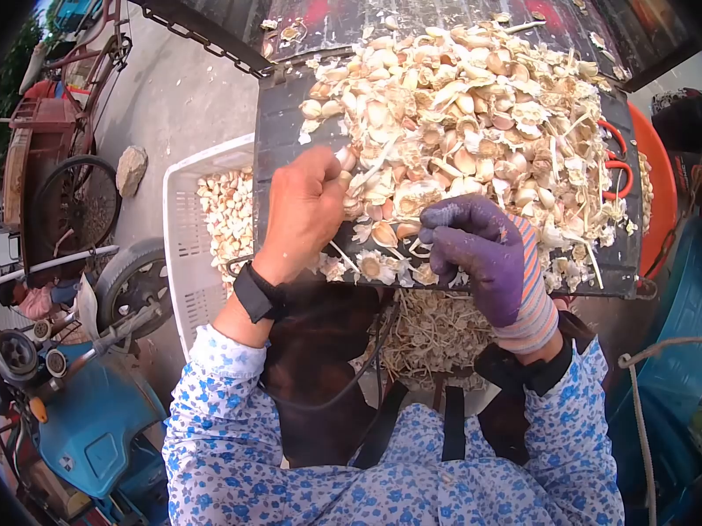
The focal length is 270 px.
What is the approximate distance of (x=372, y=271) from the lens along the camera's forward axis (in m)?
0.297

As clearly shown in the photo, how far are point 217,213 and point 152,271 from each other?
382 millimetres

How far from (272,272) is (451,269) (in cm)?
15.0

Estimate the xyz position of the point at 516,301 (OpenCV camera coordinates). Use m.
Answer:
(0.114, 0.026, 0.160)

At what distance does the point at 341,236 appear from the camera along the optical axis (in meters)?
0.304

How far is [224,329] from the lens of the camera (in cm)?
21.5

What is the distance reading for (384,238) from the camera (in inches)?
10.94

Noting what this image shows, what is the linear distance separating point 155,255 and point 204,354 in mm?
674

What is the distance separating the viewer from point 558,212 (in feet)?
0.723

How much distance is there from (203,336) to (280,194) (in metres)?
0.146

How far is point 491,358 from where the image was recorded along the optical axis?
9.23 inches

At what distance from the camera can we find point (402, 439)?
31.5 centimetres

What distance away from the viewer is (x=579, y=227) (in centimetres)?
21.3

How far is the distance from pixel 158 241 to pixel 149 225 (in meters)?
0.470

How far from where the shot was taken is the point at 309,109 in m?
0.282

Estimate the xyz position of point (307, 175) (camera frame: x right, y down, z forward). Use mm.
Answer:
(-36, -72, 210)

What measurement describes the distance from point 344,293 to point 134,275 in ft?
2.259

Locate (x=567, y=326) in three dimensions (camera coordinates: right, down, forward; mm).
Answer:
(308, 89, 284)
